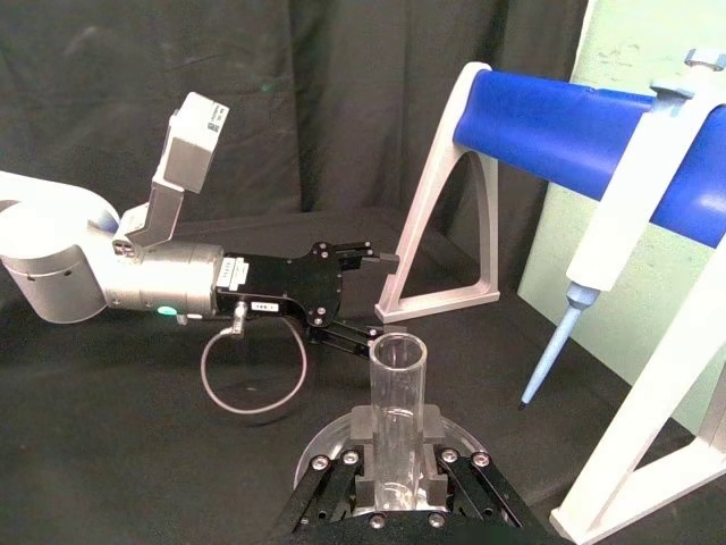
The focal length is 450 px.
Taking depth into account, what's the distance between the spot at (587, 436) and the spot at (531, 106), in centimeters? 28.8 centimetres
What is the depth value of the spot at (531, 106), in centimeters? 35.7 centimetres
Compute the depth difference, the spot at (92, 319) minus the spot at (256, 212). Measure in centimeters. -30.0 centimetres
